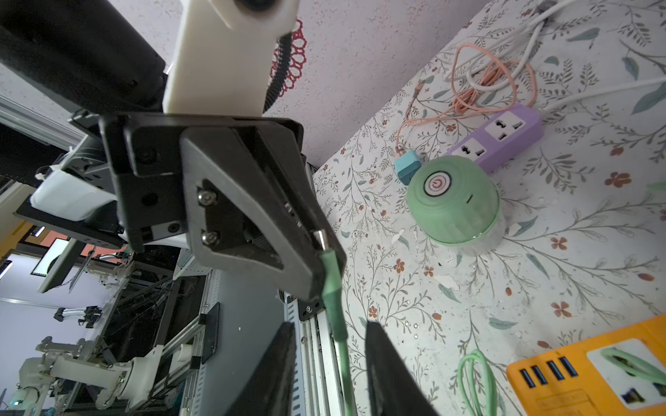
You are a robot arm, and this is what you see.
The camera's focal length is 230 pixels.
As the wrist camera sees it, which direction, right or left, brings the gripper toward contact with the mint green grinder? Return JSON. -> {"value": "right"}
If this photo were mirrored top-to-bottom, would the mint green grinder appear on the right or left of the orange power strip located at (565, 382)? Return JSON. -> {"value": "left"}
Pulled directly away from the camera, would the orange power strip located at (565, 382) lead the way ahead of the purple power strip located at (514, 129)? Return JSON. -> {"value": "no"}
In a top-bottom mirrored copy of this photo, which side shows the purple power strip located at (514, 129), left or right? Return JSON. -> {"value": "right"}
